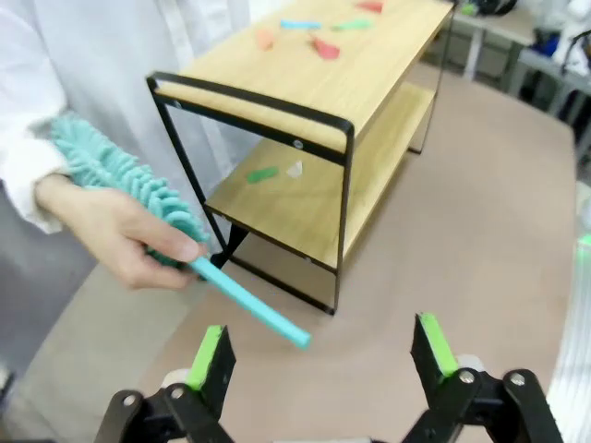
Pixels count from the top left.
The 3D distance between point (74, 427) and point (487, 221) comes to 1.847 metres.
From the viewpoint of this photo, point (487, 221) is 0.579 metres away.
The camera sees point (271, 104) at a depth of 0.228 metres.
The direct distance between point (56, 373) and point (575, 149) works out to 3.259 metres.
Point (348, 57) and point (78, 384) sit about 1.772 metres from each other.
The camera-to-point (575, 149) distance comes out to 1.562 metres.
